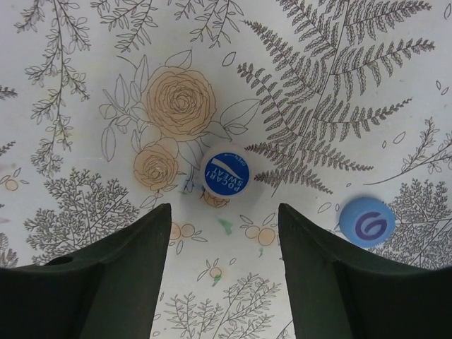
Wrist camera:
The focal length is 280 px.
| approach-axis distance from the gripper tips to the blue label at pixel (227, 174) | 0.015 meters |
| gripper tip distance to the blue cap at pixel (366, 219) | 0.088 meters |
